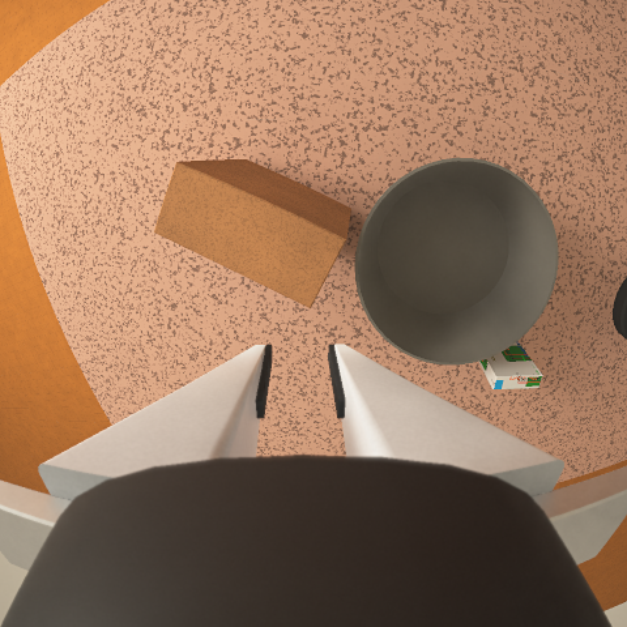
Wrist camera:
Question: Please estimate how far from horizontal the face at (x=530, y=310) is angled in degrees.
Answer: 81

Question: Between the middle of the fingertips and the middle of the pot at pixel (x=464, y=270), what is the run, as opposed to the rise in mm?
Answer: 100

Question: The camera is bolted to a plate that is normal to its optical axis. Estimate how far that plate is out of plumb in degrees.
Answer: 65

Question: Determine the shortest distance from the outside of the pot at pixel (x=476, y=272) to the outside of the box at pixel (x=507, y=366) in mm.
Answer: 23

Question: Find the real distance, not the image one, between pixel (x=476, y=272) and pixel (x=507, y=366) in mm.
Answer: 92

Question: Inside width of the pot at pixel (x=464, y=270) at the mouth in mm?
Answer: 160

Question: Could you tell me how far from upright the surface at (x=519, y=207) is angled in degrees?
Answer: 18

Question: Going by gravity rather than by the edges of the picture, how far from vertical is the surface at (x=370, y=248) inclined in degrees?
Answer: 20

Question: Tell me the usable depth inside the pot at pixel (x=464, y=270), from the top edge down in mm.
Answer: 61

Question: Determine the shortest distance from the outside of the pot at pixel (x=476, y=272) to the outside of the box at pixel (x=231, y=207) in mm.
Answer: 10

